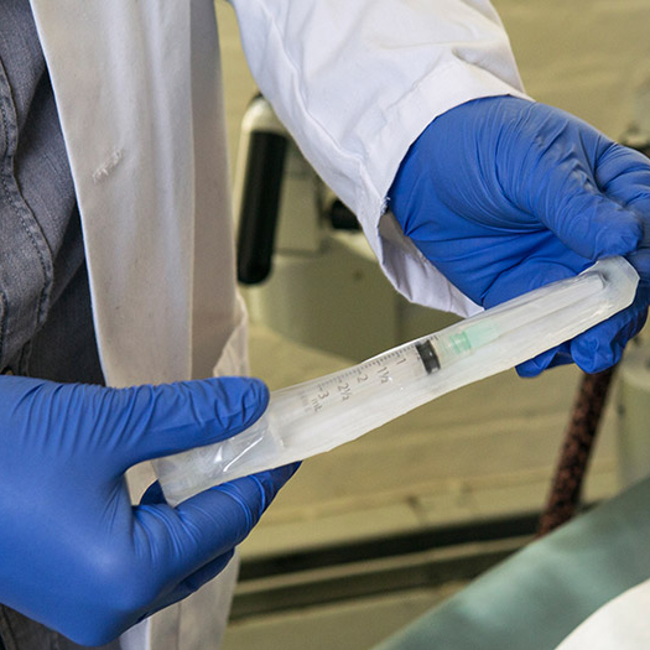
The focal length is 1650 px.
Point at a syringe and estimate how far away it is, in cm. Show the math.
Location: (405, 378)
Edge pixels: (164, 485), (637, 275)
Size in pixels = √((637 - 164)² + (485 - 275)²) = 518 px
Real size ≈ 22.0 cm
Distance from the camera = focal length · real size / size in pixels = 1650 · 22.0 / 518 = 70.1 cm
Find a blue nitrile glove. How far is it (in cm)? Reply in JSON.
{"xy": [72, 495], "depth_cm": 64.7}
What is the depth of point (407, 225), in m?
0.808
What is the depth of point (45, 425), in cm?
64.8
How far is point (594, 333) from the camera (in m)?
0.715
